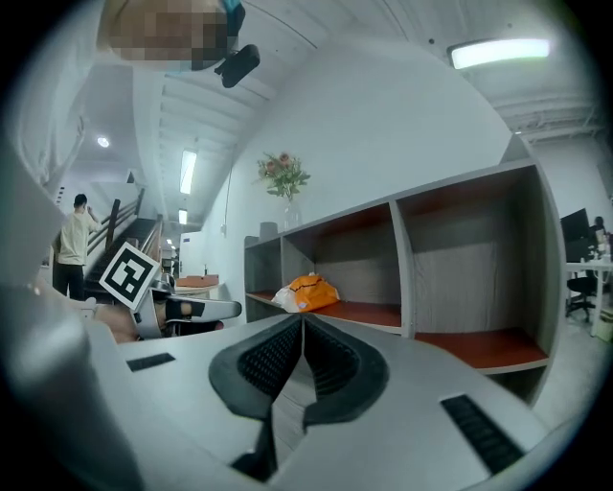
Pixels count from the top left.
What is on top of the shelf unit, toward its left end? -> A vase of flowers.
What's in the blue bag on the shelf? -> Can't tell; the bag is orange and white.
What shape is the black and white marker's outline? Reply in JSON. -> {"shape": "square"}
How far into the scene is the point at [305, 292], counting from the camera? Tell me briefly. -> That's 345 mm.
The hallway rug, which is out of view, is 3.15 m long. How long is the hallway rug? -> The hallway rug is 3.15 m long.
